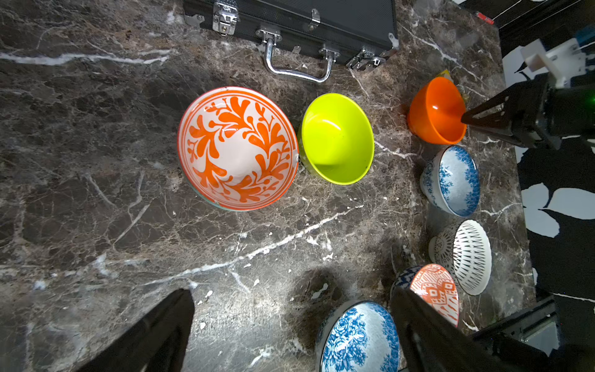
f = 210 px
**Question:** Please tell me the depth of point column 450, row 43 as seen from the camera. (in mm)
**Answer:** 489mm.

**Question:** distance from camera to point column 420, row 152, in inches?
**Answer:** 16.0in.

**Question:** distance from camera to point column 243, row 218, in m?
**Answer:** 0.258m.

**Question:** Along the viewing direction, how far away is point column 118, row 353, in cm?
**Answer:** 6.2cm.

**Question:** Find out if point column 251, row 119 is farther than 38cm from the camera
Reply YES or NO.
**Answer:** NO.

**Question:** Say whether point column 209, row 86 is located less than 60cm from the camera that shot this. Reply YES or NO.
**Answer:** YES.

